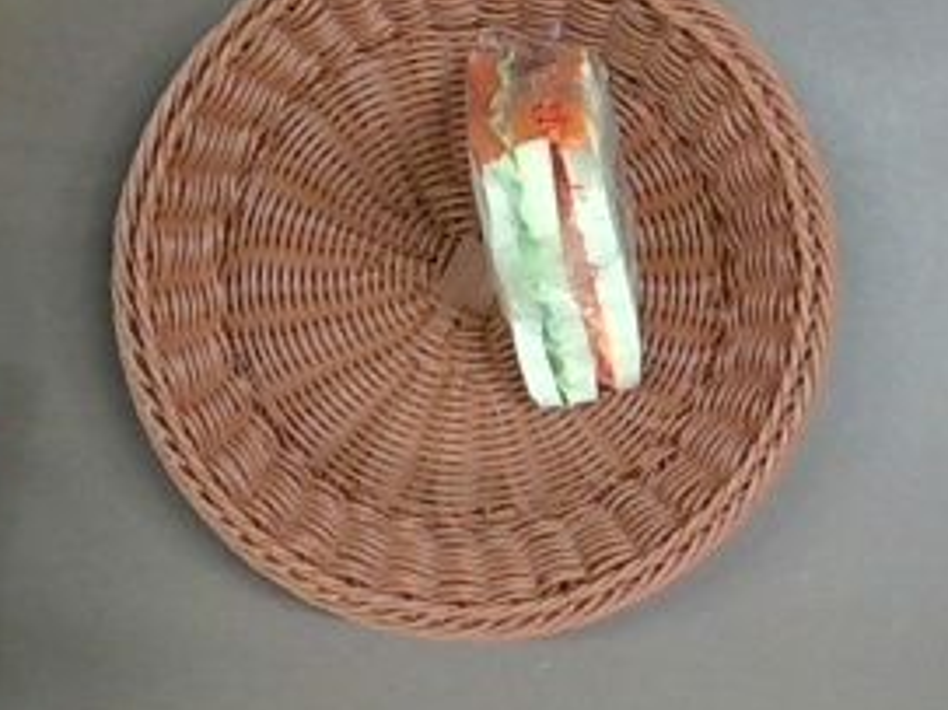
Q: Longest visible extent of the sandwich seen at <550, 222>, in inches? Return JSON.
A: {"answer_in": 5.7}
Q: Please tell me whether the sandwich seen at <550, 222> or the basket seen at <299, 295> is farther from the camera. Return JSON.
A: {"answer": "basket"}
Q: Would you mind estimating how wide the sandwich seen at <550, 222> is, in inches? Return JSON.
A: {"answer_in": 2.1}
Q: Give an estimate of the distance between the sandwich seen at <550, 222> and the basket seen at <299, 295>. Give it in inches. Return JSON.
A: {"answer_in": 5.6}
